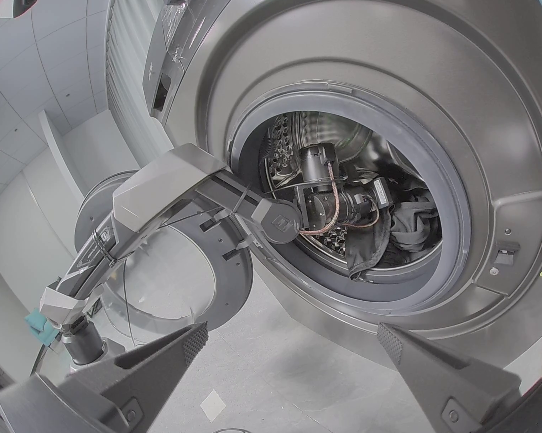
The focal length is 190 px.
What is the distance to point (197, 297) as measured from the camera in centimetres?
40.7

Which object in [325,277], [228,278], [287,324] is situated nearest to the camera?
[325,277]

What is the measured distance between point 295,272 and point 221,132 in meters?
0.274

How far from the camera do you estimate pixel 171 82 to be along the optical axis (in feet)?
0.739

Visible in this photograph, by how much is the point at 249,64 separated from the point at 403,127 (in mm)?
144

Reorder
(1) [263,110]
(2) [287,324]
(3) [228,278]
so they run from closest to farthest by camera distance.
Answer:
(1) [263,110] → (3) [228,278] → (2) [287,324]

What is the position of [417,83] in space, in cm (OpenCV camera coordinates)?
(8.4, -8.1, 7.6)

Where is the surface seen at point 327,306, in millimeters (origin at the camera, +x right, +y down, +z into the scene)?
(119, 192, 355)

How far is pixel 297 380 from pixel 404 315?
1.422ft

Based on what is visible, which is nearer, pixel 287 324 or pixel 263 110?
pixel 263 110

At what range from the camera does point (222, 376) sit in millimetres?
529

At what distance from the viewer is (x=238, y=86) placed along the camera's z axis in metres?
0.174

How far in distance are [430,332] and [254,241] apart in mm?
351

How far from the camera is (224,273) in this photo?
15.08 inches

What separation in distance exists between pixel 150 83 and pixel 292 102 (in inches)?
11.78

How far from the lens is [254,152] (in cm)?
26.5

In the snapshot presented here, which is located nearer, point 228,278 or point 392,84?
point 392,84

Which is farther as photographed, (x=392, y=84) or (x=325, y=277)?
(x=325, y=277)

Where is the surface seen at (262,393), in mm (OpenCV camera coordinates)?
(-40, 549, 425)

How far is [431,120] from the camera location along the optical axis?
3.19 inches

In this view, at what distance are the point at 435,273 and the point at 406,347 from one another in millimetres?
117

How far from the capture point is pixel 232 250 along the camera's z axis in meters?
0.364

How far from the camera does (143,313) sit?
415 millimetres
